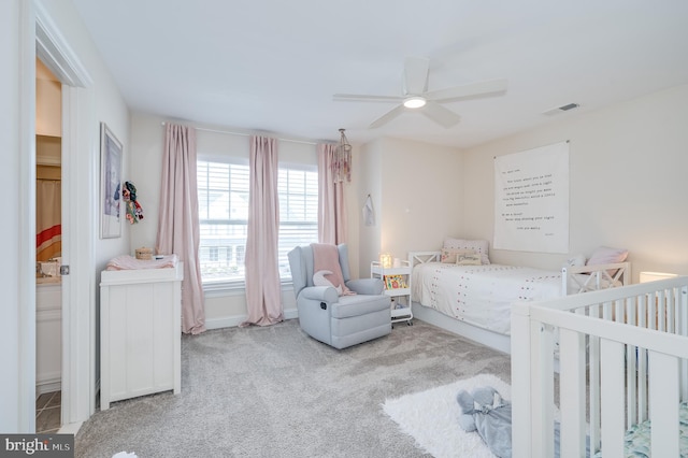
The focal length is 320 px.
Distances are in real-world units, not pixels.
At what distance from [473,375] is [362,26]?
260 centimetres

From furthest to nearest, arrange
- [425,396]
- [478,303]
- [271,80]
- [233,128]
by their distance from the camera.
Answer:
[233,128]
[478,303]
[271,80]
[425,396]

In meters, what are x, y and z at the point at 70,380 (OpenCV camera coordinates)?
(-1.63, 0.90, 1.88)

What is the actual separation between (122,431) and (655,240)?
168 inches

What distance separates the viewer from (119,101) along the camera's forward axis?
110 inches

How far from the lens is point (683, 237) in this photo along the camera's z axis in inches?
104

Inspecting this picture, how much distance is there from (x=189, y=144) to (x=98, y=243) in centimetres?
173

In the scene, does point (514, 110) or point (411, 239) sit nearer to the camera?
point (514, 110)

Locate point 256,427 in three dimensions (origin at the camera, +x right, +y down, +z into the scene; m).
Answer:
(-0.51, 1.16, 1.85)

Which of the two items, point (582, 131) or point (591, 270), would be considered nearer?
point (591, 270)

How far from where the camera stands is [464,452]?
1628mm

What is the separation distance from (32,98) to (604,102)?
163 inches

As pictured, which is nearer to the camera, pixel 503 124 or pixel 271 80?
pixel 271 80

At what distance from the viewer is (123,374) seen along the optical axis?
2057 mm

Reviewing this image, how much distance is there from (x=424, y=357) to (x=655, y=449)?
6.84 feet

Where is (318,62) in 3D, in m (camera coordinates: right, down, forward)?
(-0.18, -1.22, 2.31)

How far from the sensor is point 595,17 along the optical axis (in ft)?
5.90

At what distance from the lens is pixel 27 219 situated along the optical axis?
1166 millimetres

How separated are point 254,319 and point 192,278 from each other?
0.84m

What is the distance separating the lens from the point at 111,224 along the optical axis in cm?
245

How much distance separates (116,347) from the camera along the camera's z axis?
79.8 inches

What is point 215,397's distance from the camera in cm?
218

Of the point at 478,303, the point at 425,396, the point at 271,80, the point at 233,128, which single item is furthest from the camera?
the point at 233,128
